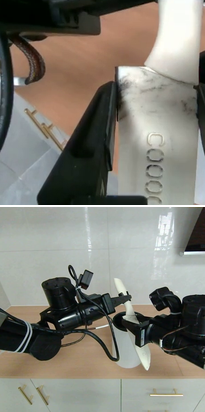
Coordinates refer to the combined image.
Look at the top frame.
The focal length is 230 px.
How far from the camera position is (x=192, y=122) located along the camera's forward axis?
0.114 meters

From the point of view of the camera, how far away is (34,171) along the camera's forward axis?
140.3cm

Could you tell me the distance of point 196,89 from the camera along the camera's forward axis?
11.6cm

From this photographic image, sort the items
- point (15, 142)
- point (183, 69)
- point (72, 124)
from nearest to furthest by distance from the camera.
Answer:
point (183, 69)
point (72, 124)
point (15, 142)

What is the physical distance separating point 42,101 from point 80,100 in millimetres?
103

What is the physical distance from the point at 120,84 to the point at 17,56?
0.719m

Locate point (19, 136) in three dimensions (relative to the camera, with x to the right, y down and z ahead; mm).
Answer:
(-406, 169, 1225)

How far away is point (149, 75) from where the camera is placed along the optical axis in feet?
0.397

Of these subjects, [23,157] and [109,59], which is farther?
[23,157]

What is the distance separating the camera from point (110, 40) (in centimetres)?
74.8

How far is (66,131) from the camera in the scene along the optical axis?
1.734 feet

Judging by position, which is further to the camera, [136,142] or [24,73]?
[24,73]

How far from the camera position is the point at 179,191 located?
0.120 meters

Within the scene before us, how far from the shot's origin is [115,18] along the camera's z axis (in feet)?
2.763

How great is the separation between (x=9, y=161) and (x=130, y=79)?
49.92 inches

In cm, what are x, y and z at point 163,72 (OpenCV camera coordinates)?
(3.3, -1.6, 11.8)

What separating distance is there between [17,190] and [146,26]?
114.9cm
